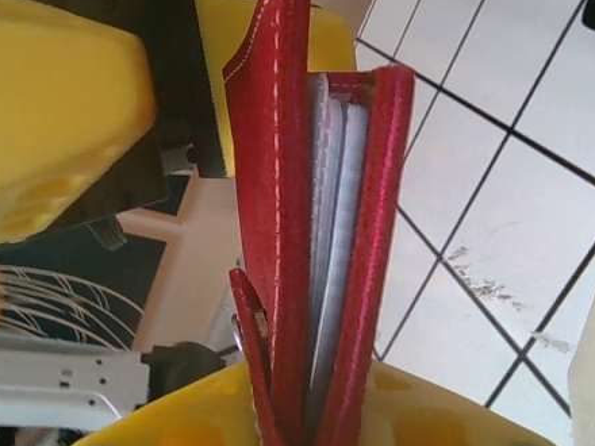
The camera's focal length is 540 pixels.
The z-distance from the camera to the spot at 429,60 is 45.1 centimeters.
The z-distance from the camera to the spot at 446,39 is 43.2 centimeters.
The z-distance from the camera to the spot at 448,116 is 41.0 centimeters.
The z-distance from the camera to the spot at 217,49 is 15.8 centimeters.
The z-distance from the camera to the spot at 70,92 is 8.4 centimeters.
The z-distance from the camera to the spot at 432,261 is 39.0 centimeters.
